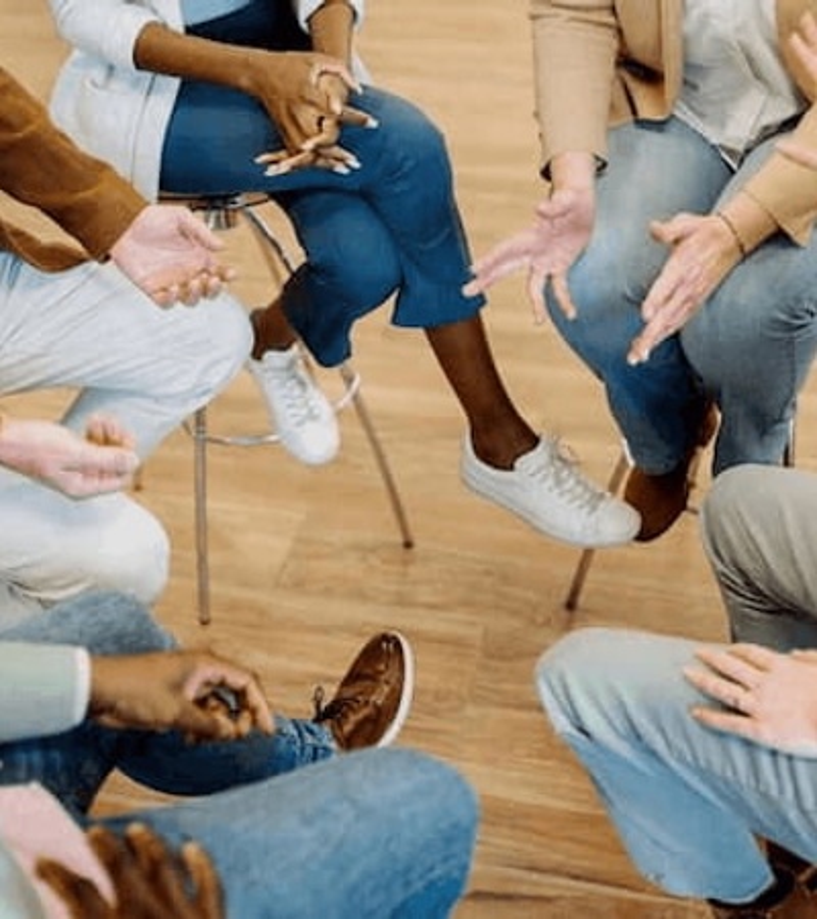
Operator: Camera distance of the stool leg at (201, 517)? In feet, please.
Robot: Around 10.8 ft.
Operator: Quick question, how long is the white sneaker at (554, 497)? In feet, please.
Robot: Around 0.8 ft.
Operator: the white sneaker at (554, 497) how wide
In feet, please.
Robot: Around 0.3 ft.
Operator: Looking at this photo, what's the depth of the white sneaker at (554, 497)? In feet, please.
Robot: Around 10.5 ft.
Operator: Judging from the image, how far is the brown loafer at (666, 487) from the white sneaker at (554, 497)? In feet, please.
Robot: Around 0.5 ft.
